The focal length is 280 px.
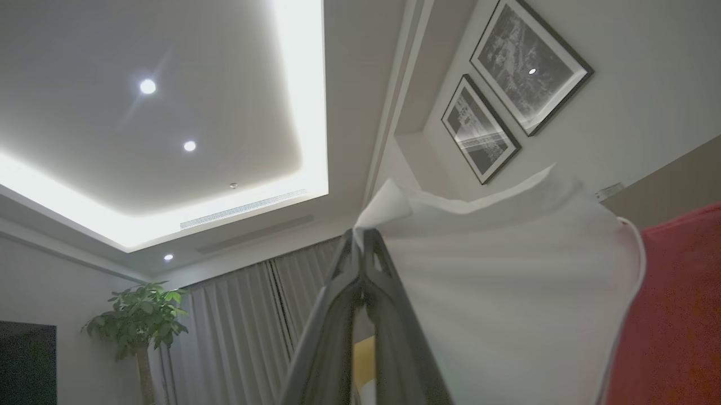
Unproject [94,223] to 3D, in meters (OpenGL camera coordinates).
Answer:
(-2.404, -0.083, -2.395)

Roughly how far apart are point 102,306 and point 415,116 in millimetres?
3402

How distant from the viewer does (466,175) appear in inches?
81.12

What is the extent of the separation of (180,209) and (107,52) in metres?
1.661

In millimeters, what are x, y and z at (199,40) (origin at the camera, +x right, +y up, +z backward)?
(-928, 1002, -1539)

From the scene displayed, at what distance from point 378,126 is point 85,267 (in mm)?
3076

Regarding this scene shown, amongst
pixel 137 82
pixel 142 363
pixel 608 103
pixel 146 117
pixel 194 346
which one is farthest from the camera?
pixel 194 346

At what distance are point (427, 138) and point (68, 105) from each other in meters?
2.497

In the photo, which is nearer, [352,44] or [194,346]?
[352,44]

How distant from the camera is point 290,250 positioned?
12.548 ft

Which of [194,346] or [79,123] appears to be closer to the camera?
[79,123]

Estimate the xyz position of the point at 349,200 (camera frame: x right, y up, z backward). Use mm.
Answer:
(-148, 190, -3710)

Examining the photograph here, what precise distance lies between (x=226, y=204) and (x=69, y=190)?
49.38 inches

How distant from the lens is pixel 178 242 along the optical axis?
3125mm

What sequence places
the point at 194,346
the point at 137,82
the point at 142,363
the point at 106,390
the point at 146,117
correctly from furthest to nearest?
the point at 194,346 → the point at 142,363 → the point at 106,390 → the point at 146,117 → the point at 137,82

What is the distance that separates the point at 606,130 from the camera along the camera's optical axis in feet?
3.670

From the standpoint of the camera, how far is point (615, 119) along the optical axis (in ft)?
3.531

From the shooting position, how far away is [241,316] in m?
3.435

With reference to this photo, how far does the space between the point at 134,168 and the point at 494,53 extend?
267.2cm

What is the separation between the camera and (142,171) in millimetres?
2197

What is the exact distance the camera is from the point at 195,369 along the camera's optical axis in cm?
312.5

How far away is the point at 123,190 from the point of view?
2281 mm
